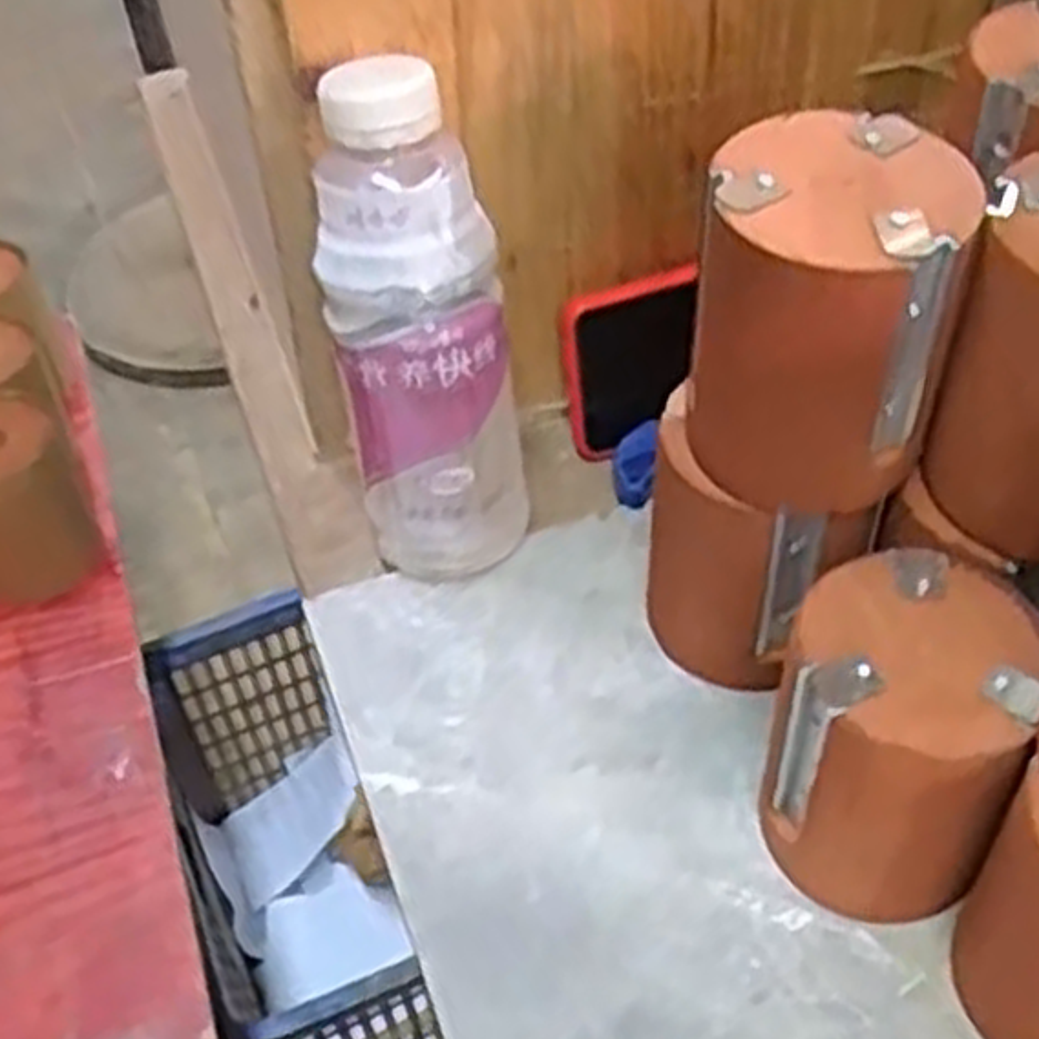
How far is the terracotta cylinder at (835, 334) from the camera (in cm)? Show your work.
Edge pixels: (835, 110), (835, 512)
True size ≈ 12.5 cm
Apparent size = 512 - 110 = 402 px
Focal length ≈ 1350 px
Depth = focal length · true size / apparent size = 1350 · 12.5 / 402 = 42.0 cm
